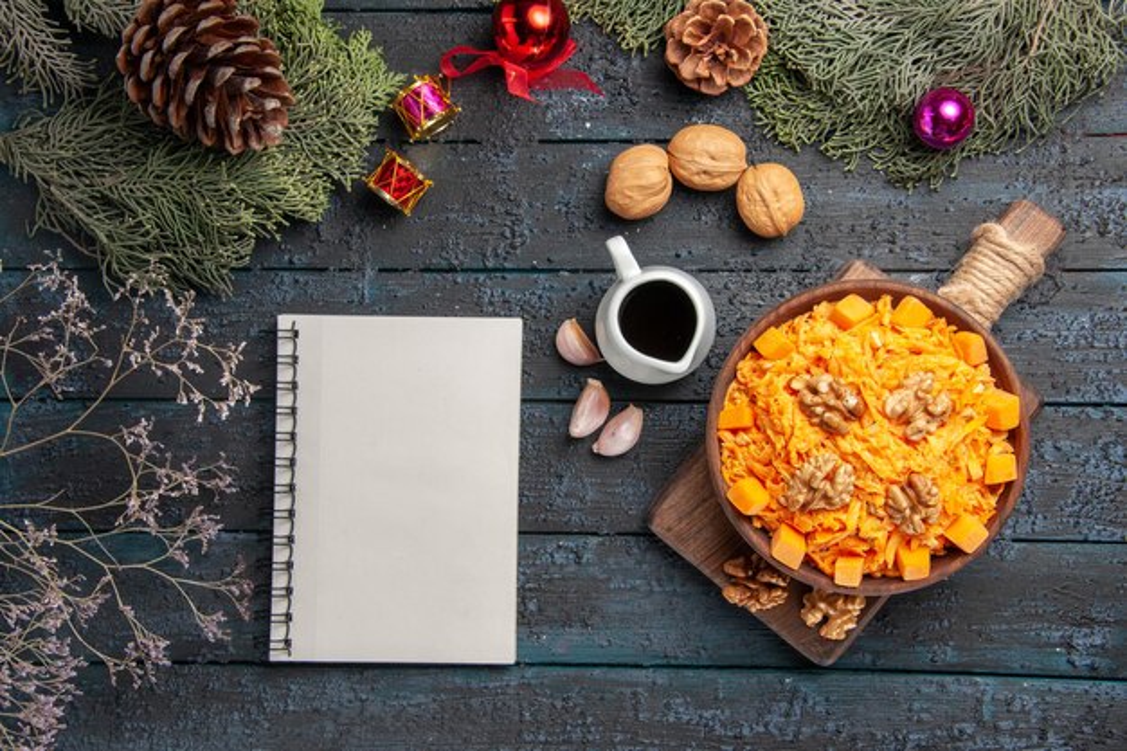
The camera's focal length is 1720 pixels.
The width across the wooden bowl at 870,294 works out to 0.183 m.
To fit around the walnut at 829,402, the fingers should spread 0.028 m.
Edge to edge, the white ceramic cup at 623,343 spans 0.072 m.
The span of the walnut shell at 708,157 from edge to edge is 0.039 m.
